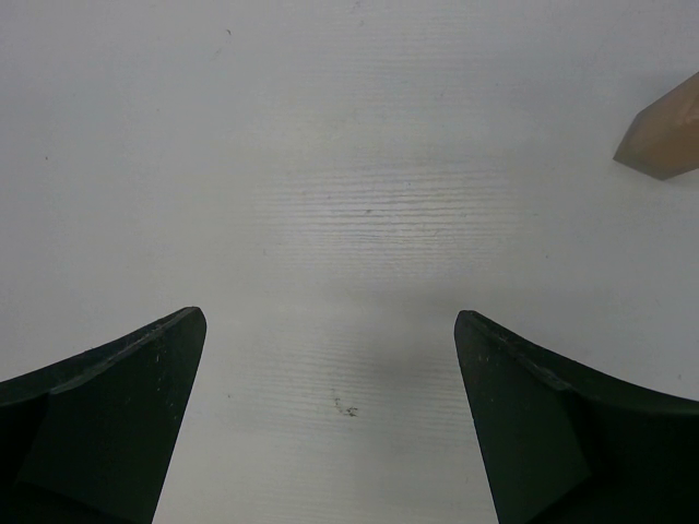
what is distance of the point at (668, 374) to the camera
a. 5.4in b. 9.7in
b.
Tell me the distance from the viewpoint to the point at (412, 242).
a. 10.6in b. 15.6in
a.
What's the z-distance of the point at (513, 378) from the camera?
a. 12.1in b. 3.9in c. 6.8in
b.
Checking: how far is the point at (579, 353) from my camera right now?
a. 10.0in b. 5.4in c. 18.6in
a.
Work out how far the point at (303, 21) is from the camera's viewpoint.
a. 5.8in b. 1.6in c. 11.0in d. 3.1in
c.
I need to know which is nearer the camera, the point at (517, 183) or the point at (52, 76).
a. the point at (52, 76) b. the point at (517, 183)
b.
